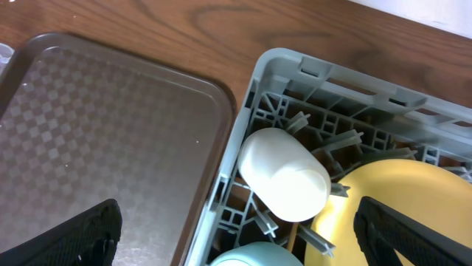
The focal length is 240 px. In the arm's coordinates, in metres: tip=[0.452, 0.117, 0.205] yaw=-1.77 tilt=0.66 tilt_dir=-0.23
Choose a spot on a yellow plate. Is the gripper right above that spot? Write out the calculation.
Yellow plate: at (420, 189)
Going straight down, the gripper lands at: (230, 198)
Gap right in the image: about 0.157 m
Gap up in the image: about 0.012 m
Image right, in the arm's axes = (cos(yaw), sin(yaw)) = (cos(-1.77), sin(-1.77)) = (-0.198, -0.980)
Image up, in the arm's axes = (-sin(yaw), cos(yaw)) = (0.980, -0.198)
Move = gap right * image right + gap up * image up = 0.157 * (-0.198, -0.980) + 0.012 * (0.980, -0.198) = (-0.019, -0.156) m
Target = tip + move = (0.452, 0.117) + (-0.019, -0.156) = (0.433, -0.039) m
Distance to move = sqrt((-0.019)^2 + (-0.156)^2) = 0.157 m
Lined up (within 0.02 m)? 0.157 >= 0.02, so no
